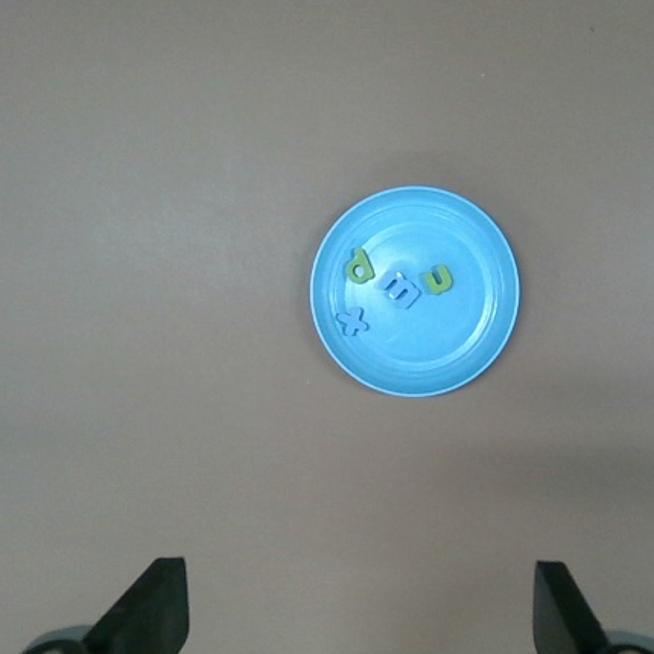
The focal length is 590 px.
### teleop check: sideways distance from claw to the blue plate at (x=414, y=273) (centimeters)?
3 centimeters to the right

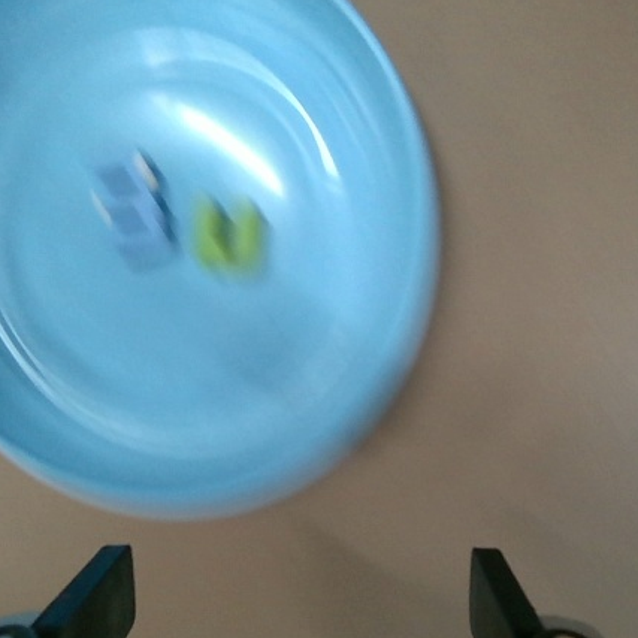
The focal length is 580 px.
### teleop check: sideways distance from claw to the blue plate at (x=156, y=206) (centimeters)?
6 centimeters to the left

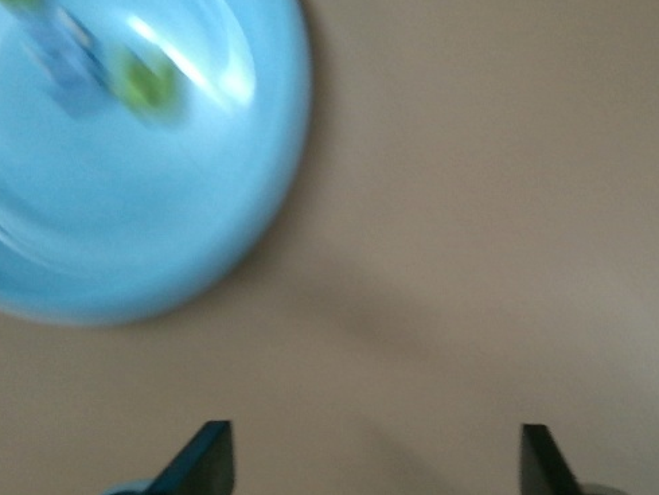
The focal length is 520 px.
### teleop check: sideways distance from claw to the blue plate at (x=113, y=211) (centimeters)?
12 centimeters to the left

